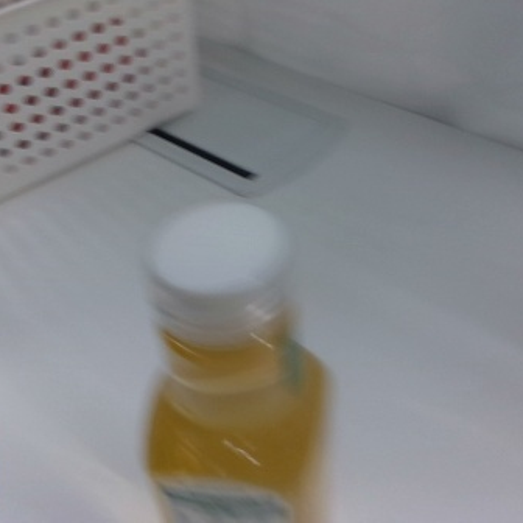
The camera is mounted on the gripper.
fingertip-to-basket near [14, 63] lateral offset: 171 millimeters left.
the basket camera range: 477 millimeters.
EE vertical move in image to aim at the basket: Up.
